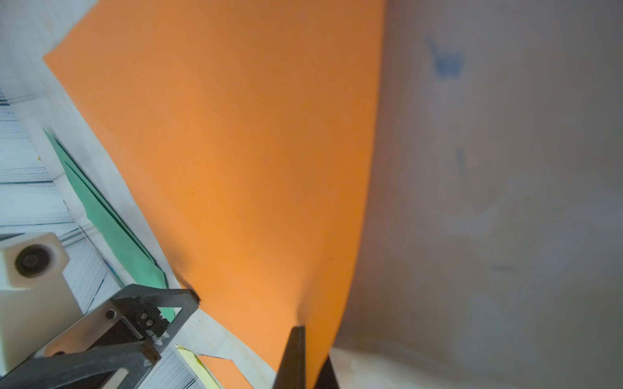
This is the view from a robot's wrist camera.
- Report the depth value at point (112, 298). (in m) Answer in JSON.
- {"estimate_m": 0.173}
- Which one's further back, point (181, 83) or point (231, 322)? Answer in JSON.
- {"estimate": "point (231, 322)"}
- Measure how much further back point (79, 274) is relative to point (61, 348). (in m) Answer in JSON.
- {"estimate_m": 0.523}
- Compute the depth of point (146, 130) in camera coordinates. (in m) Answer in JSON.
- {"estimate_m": 0.102}
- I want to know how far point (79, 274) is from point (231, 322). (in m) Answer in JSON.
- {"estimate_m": 0.801}
